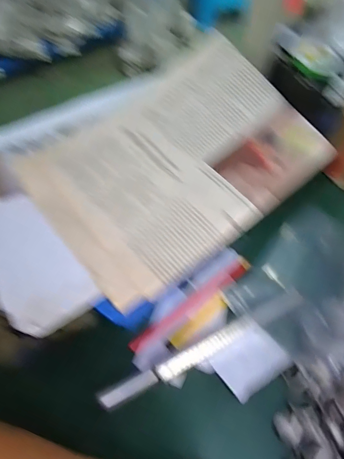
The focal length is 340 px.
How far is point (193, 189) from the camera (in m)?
0.325
